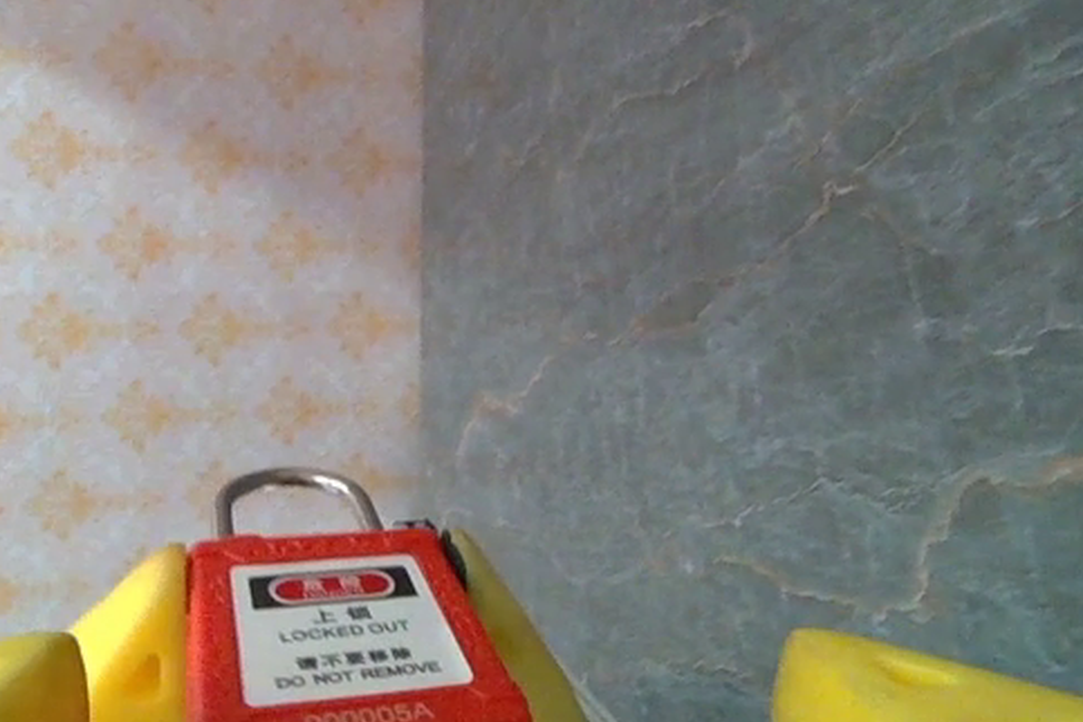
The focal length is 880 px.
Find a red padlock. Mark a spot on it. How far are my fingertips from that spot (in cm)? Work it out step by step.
Where the fingertips would meet: pixel (431, 672), depth ≈ 9.3 cm
Red padlock: pixel (341, 658), depth ≈ 10.5 cm
Ahead = object depth - fingertip depth = 10.5 - 9.3 = 1.2 cm
Right of the fingertips ≈ -1.1 cm
Down from the fingertips ≈ 0.3 cm
Distance = sqrt(ahead^2 + right^2 + down^2) = sqrt(1.2^2 + (-1.1)^2 + 0.3^2) = 1.7 cm
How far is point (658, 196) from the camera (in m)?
0.361
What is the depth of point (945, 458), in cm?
23.0
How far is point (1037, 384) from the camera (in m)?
0.206
